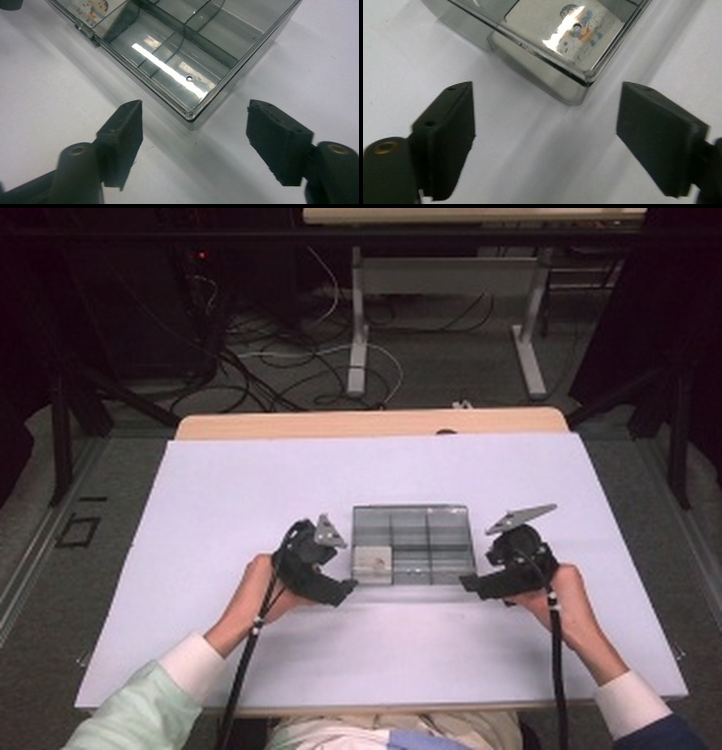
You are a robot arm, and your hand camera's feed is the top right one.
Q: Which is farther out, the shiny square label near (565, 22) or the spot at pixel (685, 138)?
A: the shiny square label near (565, 22)
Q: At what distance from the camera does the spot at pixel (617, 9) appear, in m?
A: about 0.153 m
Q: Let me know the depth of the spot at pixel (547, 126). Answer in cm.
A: about 14.2 cm
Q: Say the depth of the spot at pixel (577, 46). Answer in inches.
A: about 5.4 in
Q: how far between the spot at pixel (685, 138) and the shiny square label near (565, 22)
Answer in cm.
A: about 9.2 cm
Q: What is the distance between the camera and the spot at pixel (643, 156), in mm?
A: about 88 mm
